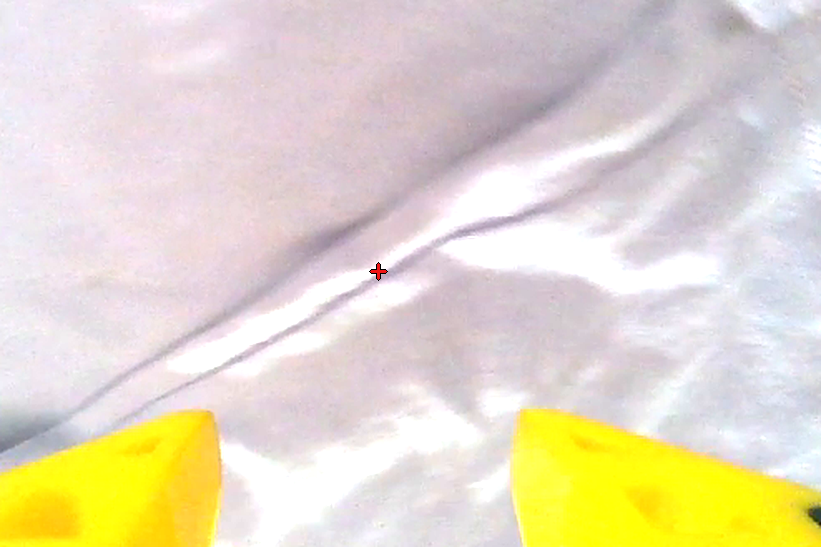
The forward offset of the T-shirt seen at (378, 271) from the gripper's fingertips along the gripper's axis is 0.065 meters.
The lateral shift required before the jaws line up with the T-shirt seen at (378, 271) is 0.004 meters to the right.
